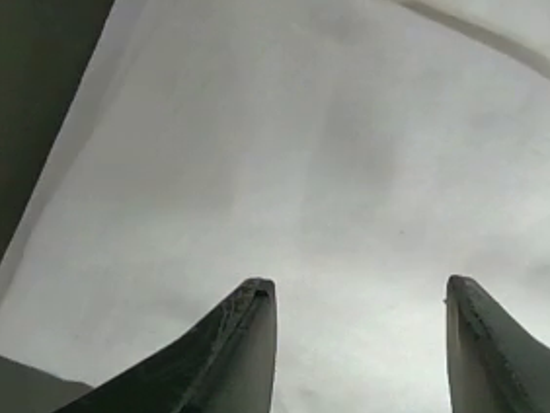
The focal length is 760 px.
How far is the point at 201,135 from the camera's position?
0.16m

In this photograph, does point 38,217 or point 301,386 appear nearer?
point 38,217

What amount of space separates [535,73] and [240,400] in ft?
0.30

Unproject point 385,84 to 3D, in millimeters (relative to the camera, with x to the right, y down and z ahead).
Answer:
(23, -25, 156)

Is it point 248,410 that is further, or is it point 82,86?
point 82,86

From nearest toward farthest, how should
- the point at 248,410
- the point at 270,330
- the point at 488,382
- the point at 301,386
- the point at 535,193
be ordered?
1. the point at 488,382
2. the point at 248,410
3. the point at 270,330
4. the point at 535,193
5. the point at 301,386

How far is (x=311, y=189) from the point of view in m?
0.17

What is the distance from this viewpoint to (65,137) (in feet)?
0.53

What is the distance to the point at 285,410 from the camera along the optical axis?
198 mm

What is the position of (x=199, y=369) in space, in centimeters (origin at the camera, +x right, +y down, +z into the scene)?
(-0.9, 2.1, 9.9)

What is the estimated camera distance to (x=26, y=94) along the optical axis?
15.7cm

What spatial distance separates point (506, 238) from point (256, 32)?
75 millimetres

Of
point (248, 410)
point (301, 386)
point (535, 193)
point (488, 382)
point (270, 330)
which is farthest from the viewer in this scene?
point (301, 386)

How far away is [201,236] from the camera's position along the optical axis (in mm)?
173

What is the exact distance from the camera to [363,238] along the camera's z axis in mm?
174

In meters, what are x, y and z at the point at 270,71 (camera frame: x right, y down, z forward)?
(-0.001, -0.027, 0.155)

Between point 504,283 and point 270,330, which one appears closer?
point 270,330

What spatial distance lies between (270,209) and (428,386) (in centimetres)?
6.7

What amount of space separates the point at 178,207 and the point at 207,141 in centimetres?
1.7

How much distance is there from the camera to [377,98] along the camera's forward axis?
15.7 cm

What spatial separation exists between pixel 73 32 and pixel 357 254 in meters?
0.08

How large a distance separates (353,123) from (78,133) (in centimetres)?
5.7

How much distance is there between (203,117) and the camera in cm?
15.9
